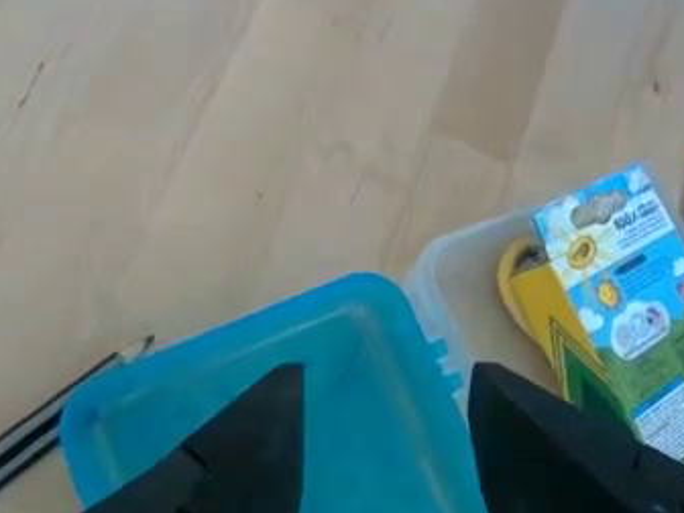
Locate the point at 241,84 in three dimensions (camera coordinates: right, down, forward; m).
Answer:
(-0.045, -0.075, 0.292)

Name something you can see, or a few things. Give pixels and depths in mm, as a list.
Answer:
- thin pencil (25,446): 231 mm
- yellow-handled scissors (518,294): 281 mm
- blue lid (367,503): 262 mm
- yellow-green crayon box (630,310): 270 mm

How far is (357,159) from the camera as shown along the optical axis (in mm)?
300

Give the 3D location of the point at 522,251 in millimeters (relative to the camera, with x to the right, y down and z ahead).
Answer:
(80, -2, 295)

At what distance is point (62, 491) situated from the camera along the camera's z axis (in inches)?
9.10

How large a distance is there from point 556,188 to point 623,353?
9.7cm

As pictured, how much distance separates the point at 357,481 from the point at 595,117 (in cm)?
22.2

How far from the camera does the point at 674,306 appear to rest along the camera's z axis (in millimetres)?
279

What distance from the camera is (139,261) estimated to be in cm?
26.0

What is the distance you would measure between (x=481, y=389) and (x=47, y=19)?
256 mm

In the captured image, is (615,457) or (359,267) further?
(359,267)

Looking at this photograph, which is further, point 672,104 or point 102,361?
point 672,104

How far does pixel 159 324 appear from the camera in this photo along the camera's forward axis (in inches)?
10.08

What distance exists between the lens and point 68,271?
25.1 centimetres

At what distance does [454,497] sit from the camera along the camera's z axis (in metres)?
0.270

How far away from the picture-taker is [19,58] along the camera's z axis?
0.266m

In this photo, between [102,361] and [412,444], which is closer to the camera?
[102,361]
